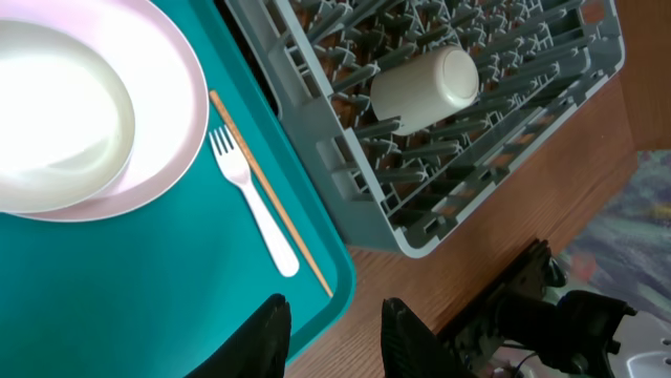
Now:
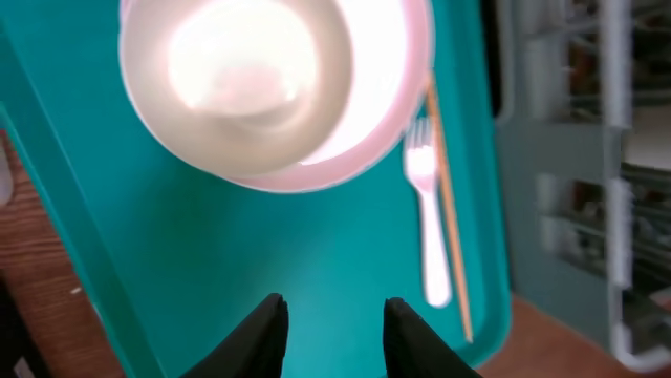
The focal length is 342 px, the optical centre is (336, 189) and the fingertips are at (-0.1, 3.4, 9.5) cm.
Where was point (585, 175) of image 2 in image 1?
[335, 132]
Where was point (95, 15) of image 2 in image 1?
out of view
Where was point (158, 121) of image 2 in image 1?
out of view
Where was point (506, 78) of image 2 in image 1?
[269, 84]
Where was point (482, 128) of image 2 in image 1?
[275, 126]
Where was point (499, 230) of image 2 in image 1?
[316, 198]
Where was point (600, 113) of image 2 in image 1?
[318, 88]
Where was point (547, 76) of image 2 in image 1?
[287, 75]
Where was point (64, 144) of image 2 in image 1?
out of view
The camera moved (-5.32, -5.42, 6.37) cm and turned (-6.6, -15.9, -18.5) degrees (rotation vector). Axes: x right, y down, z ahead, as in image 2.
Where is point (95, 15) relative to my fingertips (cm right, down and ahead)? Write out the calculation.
Same point in image 1: out of view, so can't triangulate
Depth ~ 20.1 cm
Right of the camera ~ -14.3 cm
Down from the camera ~ -10.4 cm
Offset = (right, down, depth) - fingertips = (-14.3, -10.4, 20.1) - (-0.1, 3.4, 9.5) = (-14.2, -13.8, 10.6) cm
Between the fingers? no
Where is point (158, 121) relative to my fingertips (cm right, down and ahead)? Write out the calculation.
Same point in image 1: out of view, so can't triangulate
Depth ~ 20.3 cm
Right of the camera = (x - centre x) * depth / focal length = (158 - 336) * 20.3 / 342 = -10.6 cm
Down from the camera = (y - centre y) * depth / focal length = (121 - 189) * 20.3 / 342 = -4.0 cm
Offset = (right, down, depth) - fingertips = (-10.6, -4.0, 20.3) - (-0.1, 3.4, 9.5) = (-10.5, -7.4, 10.8) cm
Between the fingers? no
